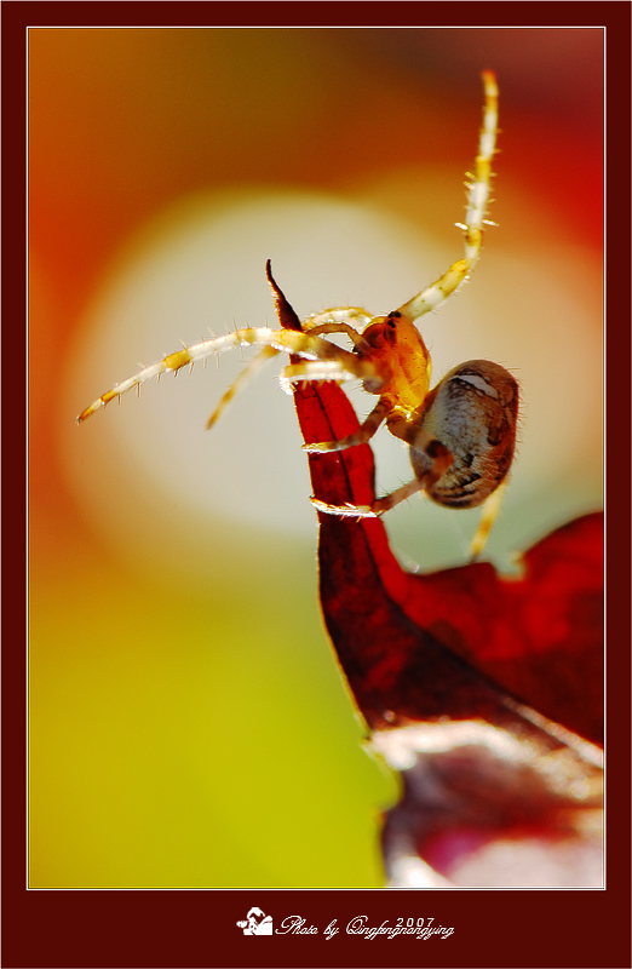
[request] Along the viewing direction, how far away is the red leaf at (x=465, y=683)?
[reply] 1.4in from the camera.
